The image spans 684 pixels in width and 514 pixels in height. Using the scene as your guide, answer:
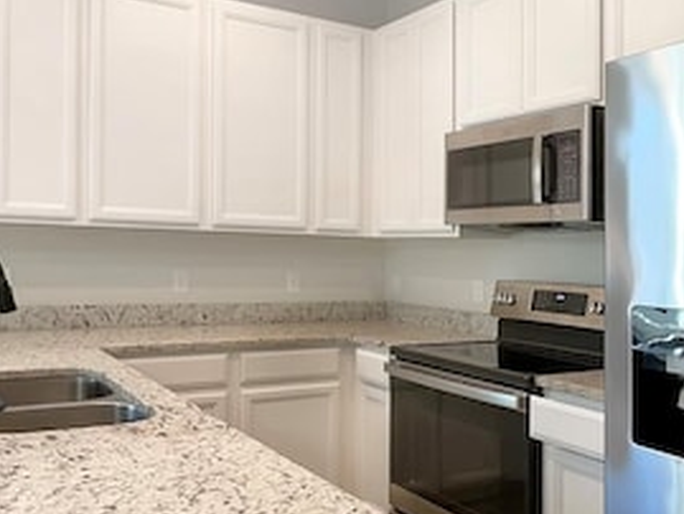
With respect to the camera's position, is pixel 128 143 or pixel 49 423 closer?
pixel 49 423

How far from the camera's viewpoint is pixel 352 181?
364cm

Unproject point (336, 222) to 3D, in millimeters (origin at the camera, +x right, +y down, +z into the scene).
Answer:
(-30, -155, 3590)

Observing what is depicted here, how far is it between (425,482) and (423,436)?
0.17 m

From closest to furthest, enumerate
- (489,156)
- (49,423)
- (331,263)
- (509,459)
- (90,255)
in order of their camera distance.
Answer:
(49,423) → (509,459) → (489,156) → (90,255) → (331,263)

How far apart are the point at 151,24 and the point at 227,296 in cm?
129

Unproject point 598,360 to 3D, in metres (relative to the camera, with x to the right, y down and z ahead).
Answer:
(0.88, 0.36, 2.51)

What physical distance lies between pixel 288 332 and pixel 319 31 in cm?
144

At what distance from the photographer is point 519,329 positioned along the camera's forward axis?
2.93 meters

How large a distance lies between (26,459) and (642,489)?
136 centimetres

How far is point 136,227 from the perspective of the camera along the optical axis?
3.16 m

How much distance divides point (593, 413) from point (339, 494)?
119 centimetres

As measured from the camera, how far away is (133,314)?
3354 millimetres

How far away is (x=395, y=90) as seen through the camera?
352 centimetres

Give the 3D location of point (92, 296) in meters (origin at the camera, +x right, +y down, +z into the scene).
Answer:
(-1.15, 0.19, 3.30)

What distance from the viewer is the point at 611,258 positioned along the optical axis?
5.97 feet

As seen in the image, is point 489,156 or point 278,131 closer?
point 489,156

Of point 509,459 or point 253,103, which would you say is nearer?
point 509,459

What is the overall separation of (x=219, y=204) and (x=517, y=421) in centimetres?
170

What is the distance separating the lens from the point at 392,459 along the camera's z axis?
2.83m

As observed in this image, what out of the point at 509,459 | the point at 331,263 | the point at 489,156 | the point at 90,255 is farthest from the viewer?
the point at 331,263

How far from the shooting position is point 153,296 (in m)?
3.44

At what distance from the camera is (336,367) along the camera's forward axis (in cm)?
325
